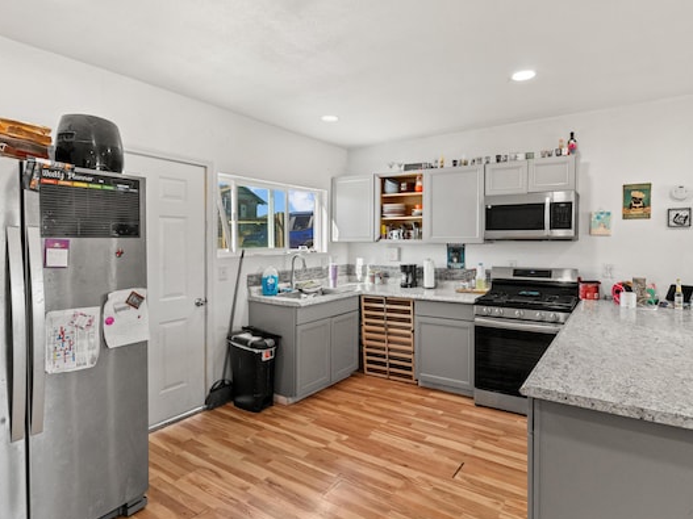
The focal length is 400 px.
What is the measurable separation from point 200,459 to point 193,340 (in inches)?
39.5

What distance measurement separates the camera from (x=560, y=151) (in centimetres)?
347

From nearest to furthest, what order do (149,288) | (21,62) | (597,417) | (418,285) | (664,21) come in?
(597,417) < (664,21) < (21,62) < (149,288) < (418,285)

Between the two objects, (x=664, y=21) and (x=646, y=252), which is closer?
(x=664, y=21)

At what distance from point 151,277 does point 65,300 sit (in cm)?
118

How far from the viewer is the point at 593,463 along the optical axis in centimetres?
124

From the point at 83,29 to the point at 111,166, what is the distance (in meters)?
0.82

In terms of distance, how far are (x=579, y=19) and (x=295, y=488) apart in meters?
2.99

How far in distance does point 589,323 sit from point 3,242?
2953 mm

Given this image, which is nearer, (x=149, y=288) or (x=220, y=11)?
(x=220, y=11)

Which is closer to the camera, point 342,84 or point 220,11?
point 220,11

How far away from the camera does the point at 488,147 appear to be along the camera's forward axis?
159 inches

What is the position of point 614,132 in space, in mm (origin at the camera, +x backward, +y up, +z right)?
(-3358, 1118, 2354)

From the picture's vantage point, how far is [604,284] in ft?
11.2

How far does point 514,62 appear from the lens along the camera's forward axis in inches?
99.2

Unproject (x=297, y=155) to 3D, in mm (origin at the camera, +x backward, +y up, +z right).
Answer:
(-4339, 1122, -516)

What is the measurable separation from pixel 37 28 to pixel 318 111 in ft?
6.33

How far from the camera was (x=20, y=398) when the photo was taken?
5.70 feet

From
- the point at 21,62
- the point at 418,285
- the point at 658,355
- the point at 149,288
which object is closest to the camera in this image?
the point at 658,355

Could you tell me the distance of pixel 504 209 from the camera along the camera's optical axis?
3620 millimetres

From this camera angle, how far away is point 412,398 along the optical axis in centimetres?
355

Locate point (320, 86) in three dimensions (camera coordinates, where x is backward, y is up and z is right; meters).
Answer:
(-2.98, 1.29, -0.19)

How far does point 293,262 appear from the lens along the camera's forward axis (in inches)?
167
